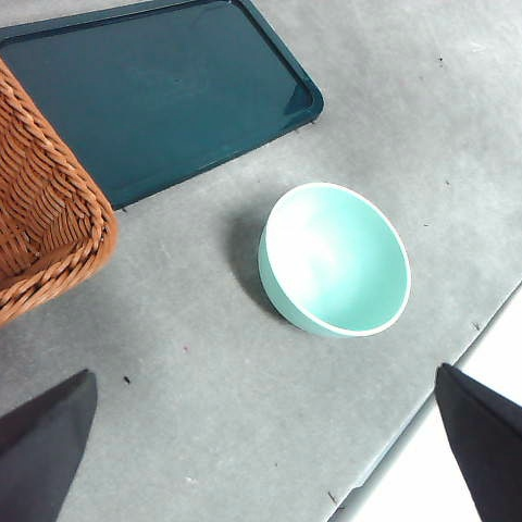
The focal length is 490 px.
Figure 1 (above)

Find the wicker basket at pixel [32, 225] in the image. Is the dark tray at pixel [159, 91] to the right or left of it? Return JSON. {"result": "right"}
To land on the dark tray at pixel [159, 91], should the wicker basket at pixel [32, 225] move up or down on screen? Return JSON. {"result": "up"}
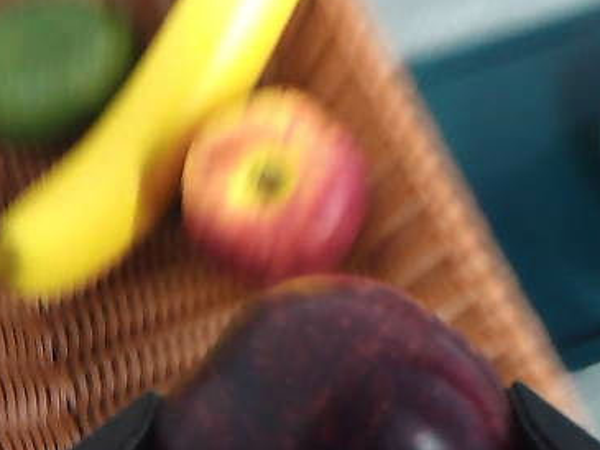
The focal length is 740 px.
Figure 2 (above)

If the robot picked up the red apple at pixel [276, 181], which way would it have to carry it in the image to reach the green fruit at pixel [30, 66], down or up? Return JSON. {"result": "up"}
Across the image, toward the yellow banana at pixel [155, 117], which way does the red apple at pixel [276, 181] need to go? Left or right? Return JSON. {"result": "left"}
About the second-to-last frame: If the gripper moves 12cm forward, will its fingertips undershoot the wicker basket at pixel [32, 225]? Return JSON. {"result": true}
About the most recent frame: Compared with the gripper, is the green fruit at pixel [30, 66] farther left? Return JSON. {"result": true}
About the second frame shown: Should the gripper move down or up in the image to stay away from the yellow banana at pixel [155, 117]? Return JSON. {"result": "down"}
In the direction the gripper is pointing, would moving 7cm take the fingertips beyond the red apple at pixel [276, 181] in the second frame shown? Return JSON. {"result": false}
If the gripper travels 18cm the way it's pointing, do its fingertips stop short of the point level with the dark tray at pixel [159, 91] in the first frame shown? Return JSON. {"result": true}
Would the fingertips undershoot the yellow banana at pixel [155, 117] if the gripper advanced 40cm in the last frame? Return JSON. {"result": false}
